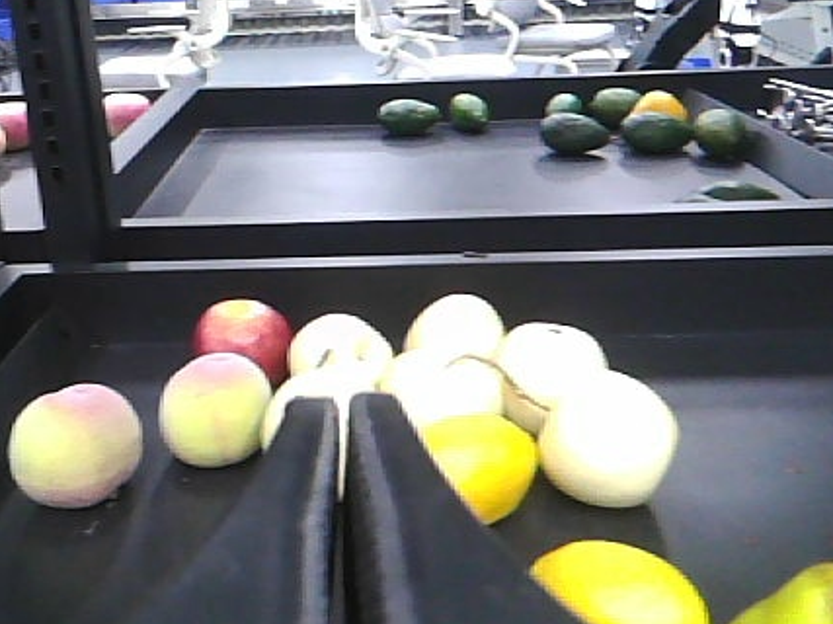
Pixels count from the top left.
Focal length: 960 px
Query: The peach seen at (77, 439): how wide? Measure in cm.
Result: 8.1 centimetres
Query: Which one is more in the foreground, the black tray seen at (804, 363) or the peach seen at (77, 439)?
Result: The peach
